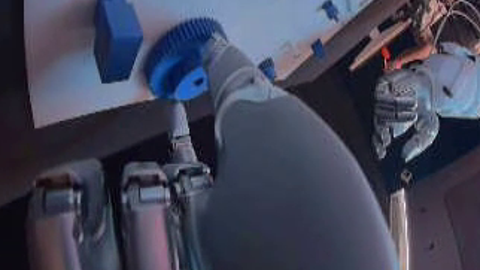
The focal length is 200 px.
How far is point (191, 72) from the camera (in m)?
0.12
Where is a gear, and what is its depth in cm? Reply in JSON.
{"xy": [185, 57], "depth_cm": 11.4}
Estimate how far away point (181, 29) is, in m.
0.10
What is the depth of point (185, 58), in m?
0.11
